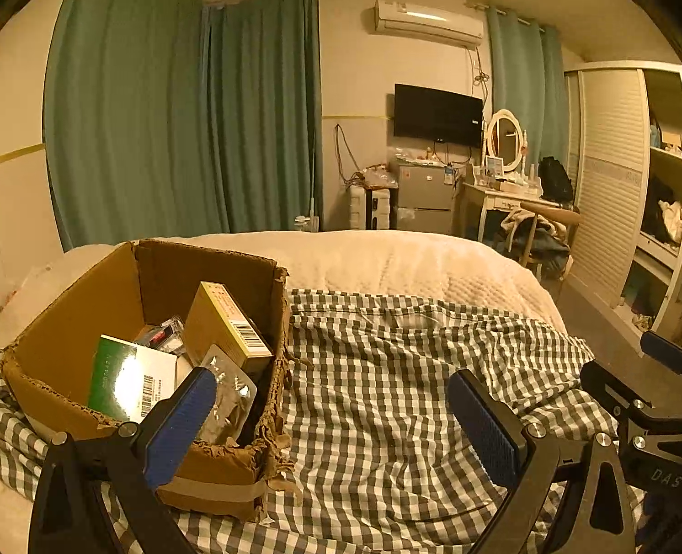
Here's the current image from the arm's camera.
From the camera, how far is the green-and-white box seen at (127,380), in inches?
6.3 in.

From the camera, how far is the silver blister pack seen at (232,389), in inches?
7.1 in.

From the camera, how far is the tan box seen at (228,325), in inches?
8.3 in.

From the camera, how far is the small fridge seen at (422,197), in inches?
71.3 in.

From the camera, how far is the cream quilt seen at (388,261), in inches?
20.6 in.

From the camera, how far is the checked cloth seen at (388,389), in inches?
13.8 in.

